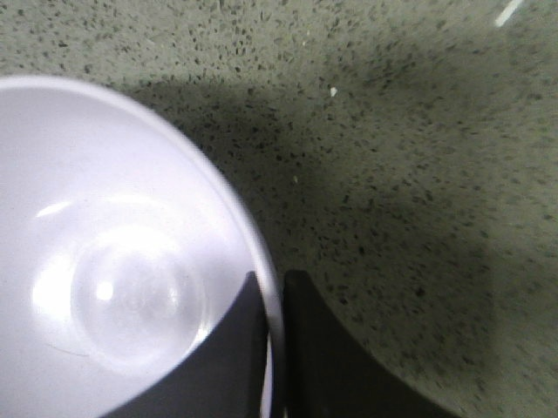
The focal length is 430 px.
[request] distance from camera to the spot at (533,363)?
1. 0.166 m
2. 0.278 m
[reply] 1.
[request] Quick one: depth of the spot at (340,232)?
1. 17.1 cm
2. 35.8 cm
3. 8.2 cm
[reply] 1.
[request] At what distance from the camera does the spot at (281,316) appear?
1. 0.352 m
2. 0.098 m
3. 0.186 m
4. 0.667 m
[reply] 2.
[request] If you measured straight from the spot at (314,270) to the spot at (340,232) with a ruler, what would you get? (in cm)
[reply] 1.8 cm
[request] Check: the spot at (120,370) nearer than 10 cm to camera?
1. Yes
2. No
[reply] 2.
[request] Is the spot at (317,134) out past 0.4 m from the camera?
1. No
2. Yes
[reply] 1.
